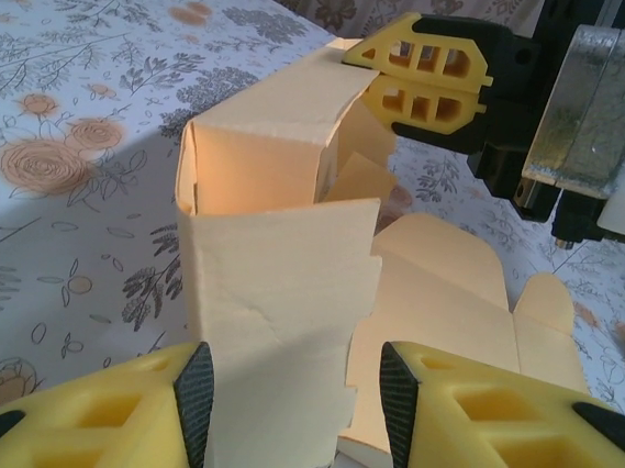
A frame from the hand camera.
**Question:** Operator question: how far should I jog the arm left/right and up/down to center on the floral table cover located at (x=78, y=53)?
**Answer:** Left by 157 millimeters; up by 36 millimeters

**Question:** In gripper-forward terms, how far away is the floral table cover located at (x=78, y=53) from the tips?
**Answer:** 259 millimeters

